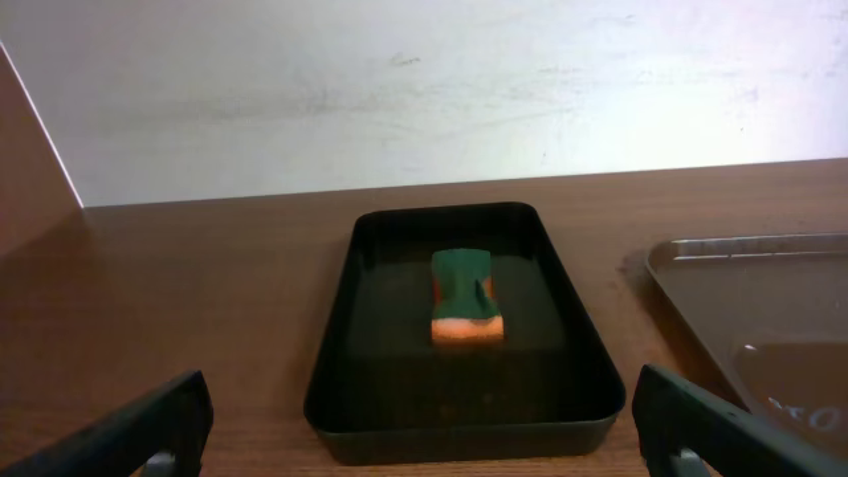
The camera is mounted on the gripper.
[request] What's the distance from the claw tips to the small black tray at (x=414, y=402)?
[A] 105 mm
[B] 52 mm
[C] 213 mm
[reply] C
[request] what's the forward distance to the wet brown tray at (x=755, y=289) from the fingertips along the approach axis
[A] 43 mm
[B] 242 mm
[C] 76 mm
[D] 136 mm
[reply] B
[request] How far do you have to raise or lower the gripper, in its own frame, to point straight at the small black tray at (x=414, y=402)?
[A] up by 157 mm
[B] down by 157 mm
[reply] B
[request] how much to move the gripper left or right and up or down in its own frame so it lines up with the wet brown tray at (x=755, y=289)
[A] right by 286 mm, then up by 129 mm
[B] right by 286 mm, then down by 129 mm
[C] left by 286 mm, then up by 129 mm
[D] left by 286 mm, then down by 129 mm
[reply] B
